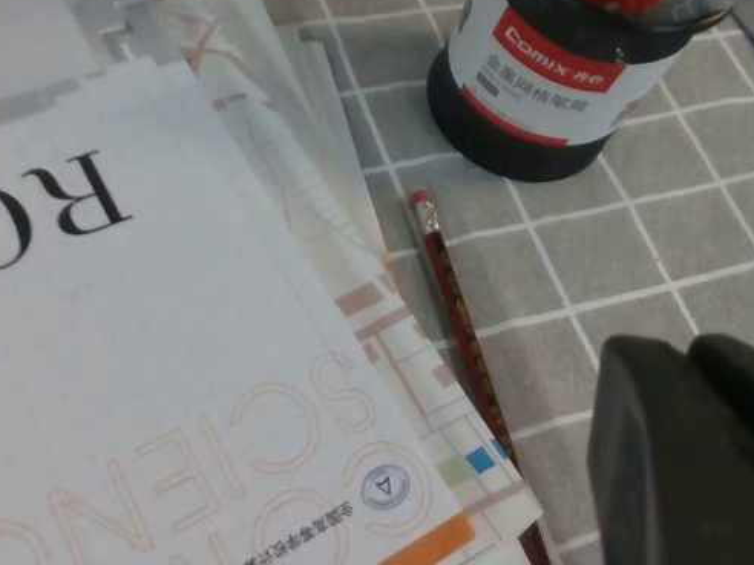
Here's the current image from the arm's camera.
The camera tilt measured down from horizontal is 59°.
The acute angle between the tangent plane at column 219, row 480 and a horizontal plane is 1°.
